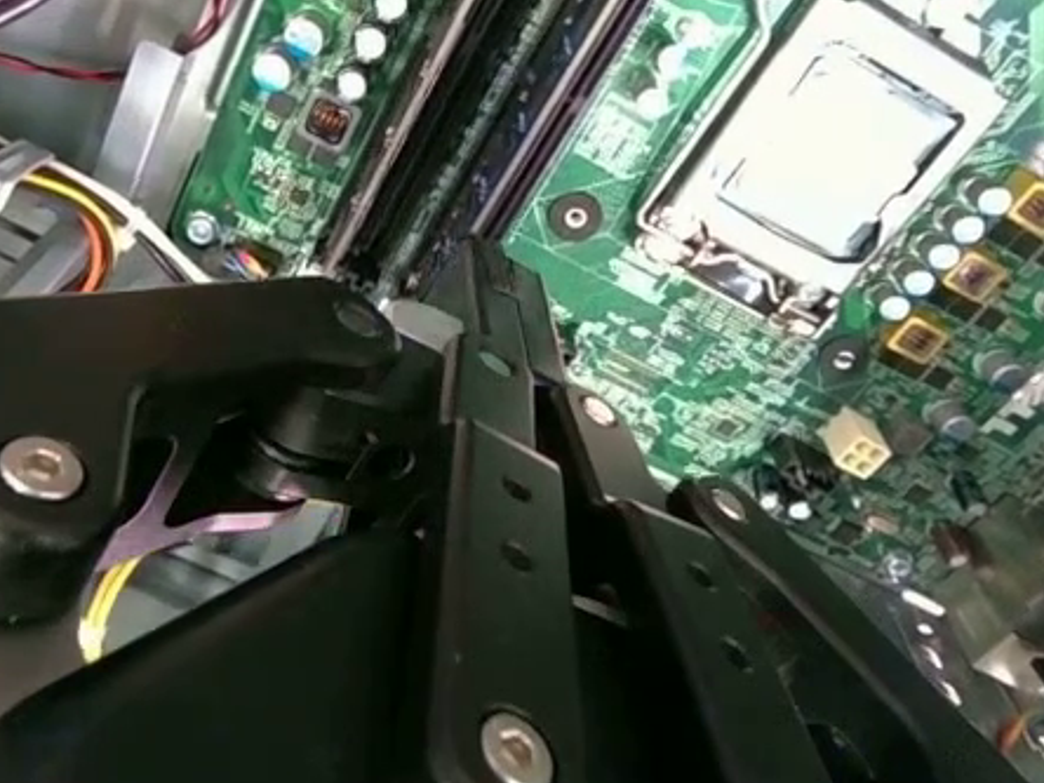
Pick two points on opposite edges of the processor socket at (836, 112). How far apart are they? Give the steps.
Physical size ≈ 5.8 cm
Opposite edges: (738, 263), (900, 15)
Size in pixels = sqrt((900 - 738)^2 + (263 - 15)^2) = 296 px
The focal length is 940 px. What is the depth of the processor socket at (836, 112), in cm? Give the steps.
Distance from the camera = focal length * physical size / size in pixels = 940 * 5.8 / 296 = 18.4 cm
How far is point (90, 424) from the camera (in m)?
0.08
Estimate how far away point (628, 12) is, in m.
0.18
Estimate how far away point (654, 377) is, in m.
0.23
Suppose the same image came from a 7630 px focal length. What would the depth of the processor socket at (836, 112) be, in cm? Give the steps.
Distance from the camera = focal length * physical size / size in pixels = 7630 * 5.8 / 296 = 149.5 cm
